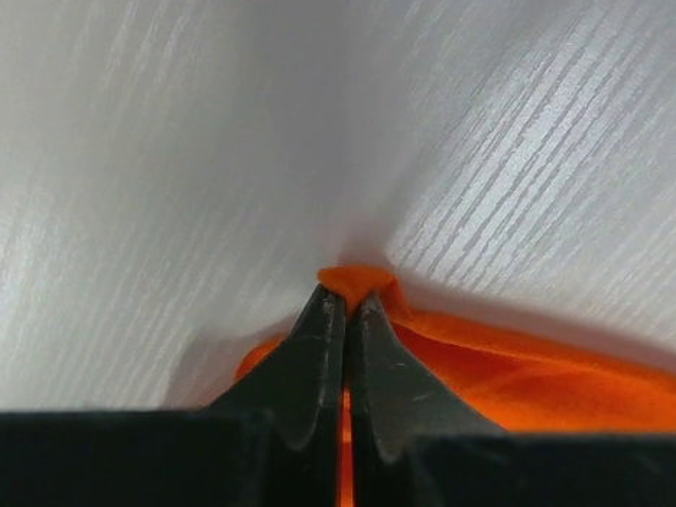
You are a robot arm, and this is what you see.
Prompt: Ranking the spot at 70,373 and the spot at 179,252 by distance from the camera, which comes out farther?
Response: spot at 70,373

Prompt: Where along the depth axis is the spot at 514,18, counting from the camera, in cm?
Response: 11.4

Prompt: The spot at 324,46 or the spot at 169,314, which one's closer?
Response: spot at 324,46

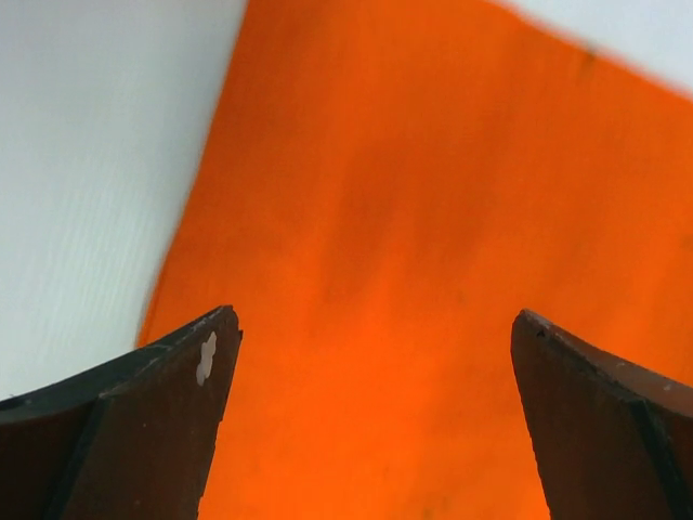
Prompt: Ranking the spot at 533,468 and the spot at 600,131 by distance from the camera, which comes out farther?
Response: spot at 533,468

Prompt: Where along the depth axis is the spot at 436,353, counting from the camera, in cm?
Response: 29.0

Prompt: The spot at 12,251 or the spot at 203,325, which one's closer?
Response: spot at 203,325

